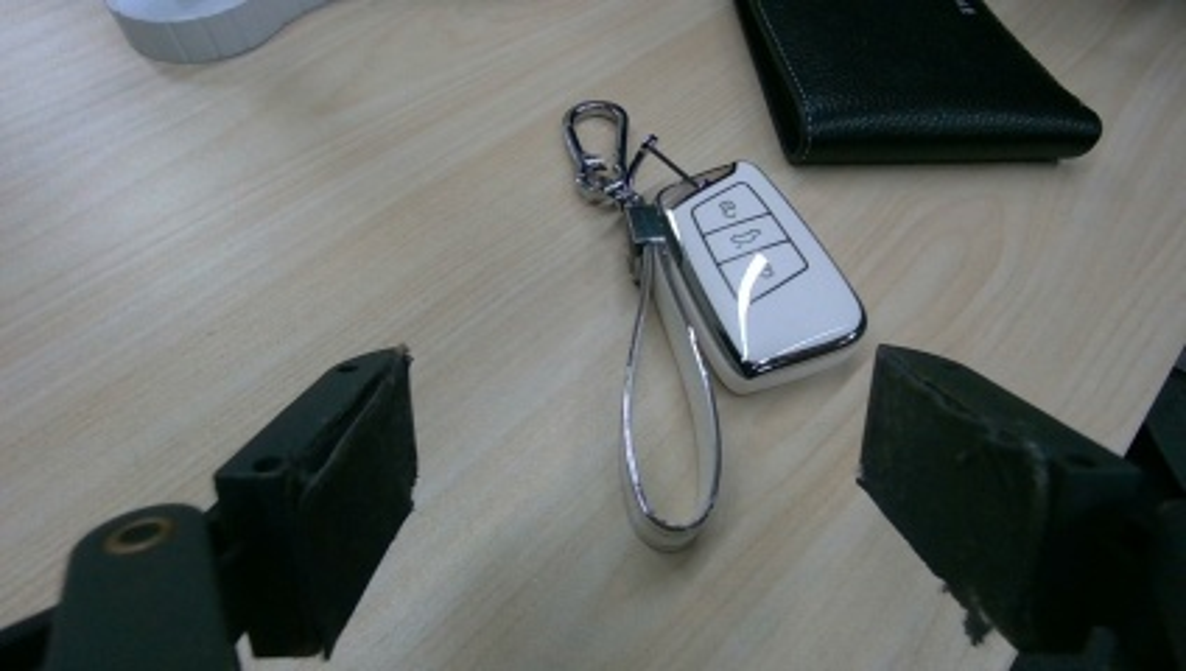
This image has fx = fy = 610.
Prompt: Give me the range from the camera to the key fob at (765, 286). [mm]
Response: About 152 millimetres.

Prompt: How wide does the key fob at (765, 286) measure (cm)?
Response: About 3.8 centimetres.

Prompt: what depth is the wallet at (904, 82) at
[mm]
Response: About 191 millimetres.

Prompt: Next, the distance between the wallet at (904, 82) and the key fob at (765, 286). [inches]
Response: About 3.8 inches.

